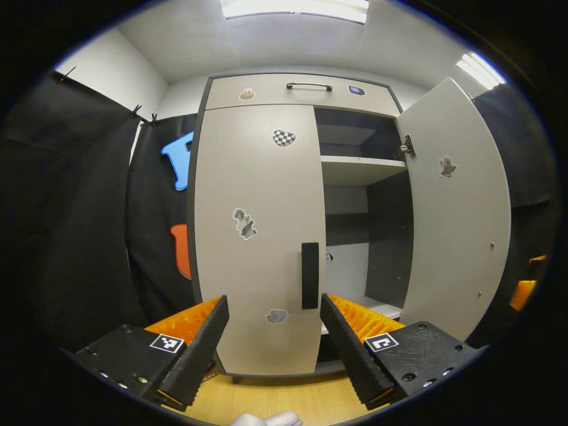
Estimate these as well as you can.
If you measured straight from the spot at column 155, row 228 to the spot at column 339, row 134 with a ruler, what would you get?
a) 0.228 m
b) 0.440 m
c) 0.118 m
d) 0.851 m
d
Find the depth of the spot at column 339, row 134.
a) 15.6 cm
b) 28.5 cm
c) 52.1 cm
c
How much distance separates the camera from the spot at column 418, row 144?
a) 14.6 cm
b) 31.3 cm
b
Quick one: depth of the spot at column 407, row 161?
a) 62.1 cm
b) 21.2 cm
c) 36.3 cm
c
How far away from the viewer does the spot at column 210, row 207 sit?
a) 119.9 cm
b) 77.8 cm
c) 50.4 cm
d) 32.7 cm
d
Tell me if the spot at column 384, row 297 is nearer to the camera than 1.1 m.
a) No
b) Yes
b
